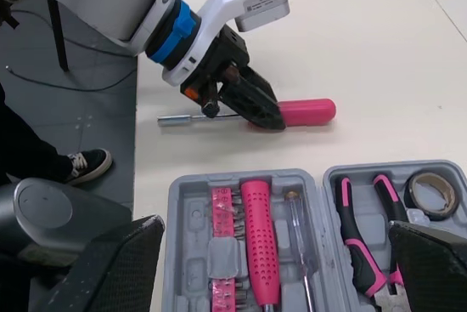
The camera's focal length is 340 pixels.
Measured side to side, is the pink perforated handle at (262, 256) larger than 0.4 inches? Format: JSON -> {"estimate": true}
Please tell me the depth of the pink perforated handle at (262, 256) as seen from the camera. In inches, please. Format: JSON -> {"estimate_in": 9.6}
